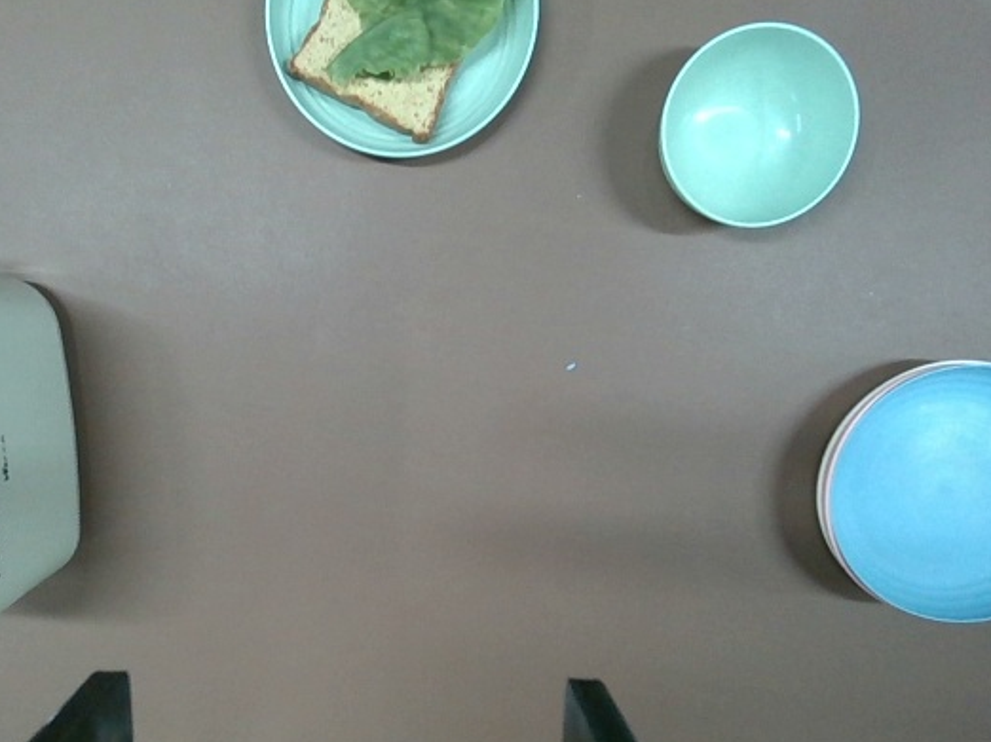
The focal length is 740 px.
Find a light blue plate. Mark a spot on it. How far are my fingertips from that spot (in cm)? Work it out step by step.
Where the fingertips would meet: pixel (349, 718), depth: about 16.4 cm
Light blue plate: pixel (910, 460), depth: about 58.0 cm
Ahead = object depth - fingertip depth = 58.0 - 16.4 = 41.6 cm
Right of the fingertips: about 42.0 cm
Down from the fingertips: about -4.7 cm
Distance = sqrt(ahead^2 + right^2 + down^2) = sqrt(41.6^2 + 42.0^2 + (-4.7)^2) = 59.3 cm
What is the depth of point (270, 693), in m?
0.656
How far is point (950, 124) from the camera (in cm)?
55.2
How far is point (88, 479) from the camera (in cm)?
62.8
